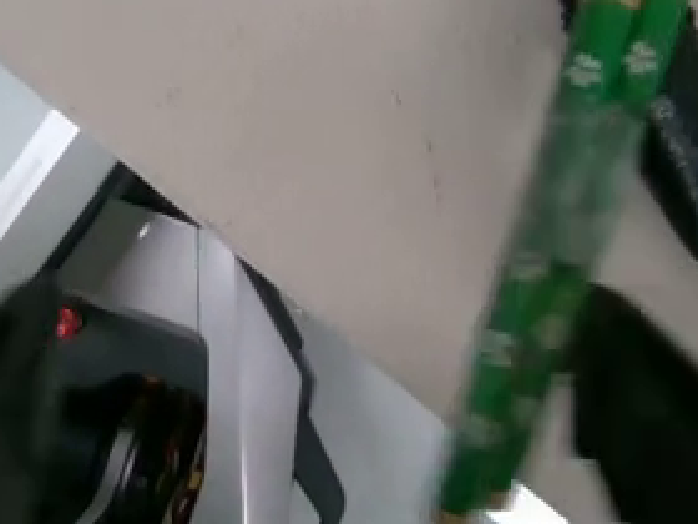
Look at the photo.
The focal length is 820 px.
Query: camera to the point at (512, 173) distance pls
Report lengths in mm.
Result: 134 millimeters
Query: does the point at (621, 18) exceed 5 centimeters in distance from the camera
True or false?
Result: true
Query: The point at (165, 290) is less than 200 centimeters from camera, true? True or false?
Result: true
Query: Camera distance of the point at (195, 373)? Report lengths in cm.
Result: 70.5 centimeters
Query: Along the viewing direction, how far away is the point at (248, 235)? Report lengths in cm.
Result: 13.3 centimeters
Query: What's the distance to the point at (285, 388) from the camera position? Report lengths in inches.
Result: 28.2 inches
